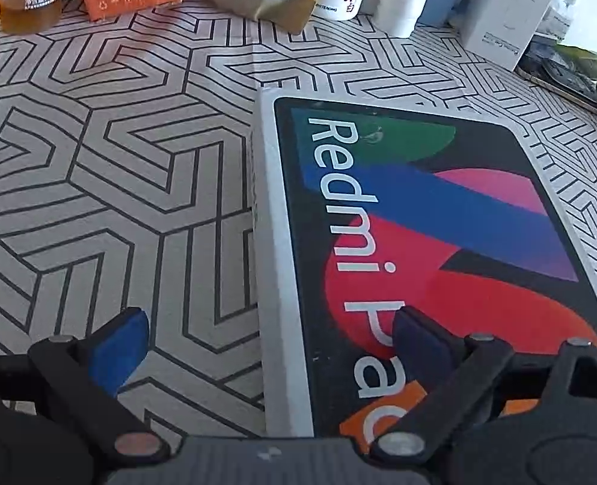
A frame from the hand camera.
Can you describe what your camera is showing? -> A Redmi Pad box lies on a table covered with a grey geometric-patterned cloth, with various items along the far edge and my open gripper in the foreground.
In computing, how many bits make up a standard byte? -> Eight bits
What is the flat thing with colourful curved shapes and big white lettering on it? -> A Redmi Pad box
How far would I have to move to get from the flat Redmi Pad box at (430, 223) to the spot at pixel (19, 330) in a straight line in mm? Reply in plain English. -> Measured in 3D, the distance from the flat Redmi Pad box at (430, 223) to the spot at pixel (19, 330) is 182 mm.
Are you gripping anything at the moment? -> No, my gripper's fingers are open with nothing held between them.
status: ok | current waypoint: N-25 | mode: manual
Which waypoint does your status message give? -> The current waypoint is N-25.
